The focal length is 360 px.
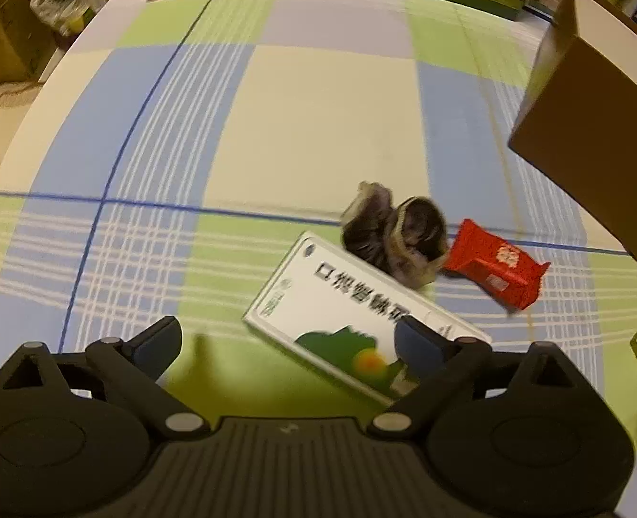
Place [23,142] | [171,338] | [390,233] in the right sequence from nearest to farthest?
[171,338] → [390,233] → [23,142]

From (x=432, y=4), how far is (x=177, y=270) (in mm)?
411

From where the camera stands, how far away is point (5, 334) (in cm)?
16.2

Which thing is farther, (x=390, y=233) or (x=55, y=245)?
(x=55, y=245)

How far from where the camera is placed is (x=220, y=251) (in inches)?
7.91

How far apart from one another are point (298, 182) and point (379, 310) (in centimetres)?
10.1

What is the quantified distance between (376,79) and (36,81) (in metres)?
0.976

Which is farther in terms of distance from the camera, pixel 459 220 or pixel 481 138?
pixel 481 138

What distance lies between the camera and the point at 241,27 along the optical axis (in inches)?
11.09

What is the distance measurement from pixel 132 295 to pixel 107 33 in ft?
0.981

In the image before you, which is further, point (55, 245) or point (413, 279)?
point (55, 245)

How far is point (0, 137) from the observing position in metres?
0.529

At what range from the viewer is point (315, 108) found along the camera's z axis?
0.809 ft

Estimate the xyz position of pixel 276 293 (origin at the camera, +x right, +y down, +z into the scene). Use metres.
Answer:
(-0.019, 0.016, 0.165)

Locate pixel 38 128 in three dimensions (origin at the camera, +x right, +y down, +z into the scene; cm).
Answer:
(-24.2, -11.0, 22.2)

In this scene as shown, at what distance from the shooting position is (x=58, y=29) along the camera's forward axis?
0.580m

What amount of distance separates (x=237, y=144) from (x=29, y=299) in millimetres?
180

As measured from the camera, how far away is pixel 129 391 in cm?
6.9

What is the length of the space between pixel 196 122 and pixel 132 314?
0.144m

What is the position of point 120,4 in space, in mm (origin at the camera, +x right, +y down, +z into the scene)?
(-233, -303, 293)

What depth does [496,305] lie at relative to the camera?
20.3 cm

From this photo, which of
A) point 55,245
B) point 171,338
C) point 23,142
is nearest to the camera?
point 171,338

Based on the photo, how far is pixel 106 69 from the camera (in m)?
0.251
